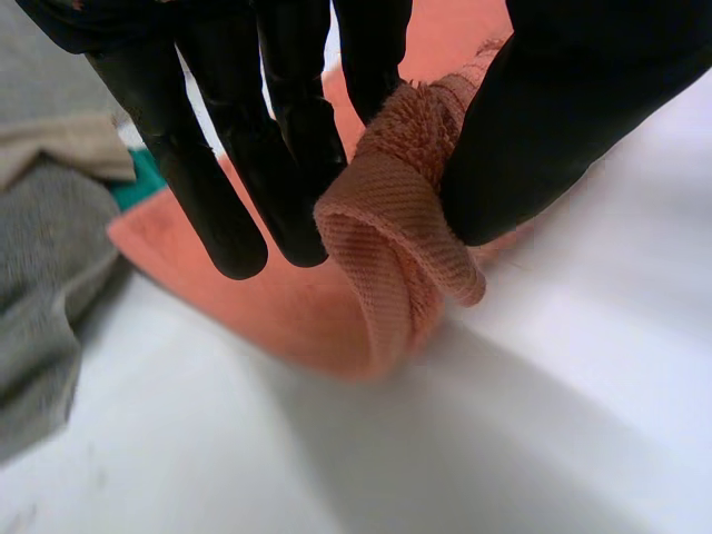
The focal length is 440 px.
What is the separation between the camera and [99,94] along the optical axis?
63.9 centimetres

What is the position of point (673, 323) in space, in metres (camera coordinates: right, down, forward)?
(0.129, 0.021, 0.176)

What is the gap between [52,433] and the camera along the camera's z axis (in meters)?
0.235

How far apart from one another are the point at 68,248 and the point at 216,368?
0.140 metres

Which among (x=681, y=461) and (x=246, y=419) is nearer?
(x=681, y=461)

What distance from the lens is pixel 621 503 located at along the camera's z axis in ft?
0.470

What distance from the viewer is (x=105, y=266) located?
0.288 m

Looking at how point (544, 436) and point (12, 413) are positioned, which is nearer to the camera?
point (544, 436)

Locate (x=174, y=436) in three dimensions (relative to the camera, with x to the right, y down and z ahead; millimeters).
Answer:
(-86, 78, 205)

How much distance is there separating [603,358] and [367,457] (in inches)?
4.01

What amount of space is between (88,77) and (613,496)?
29.96 inches

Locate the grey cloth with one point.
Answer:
[43, 288]

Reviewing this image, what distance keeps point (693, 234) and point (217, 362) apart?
9.36 inches

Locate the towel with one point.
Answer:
(389, 234)

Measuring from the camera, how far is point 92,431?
226mm

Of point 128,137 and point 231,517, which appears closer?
point 231,517

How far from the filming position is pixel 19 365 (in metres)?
0.250

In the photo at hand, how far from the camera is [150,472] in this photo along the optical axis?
0.197 meters

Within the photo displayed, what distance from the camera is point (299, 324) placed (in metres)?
0.222
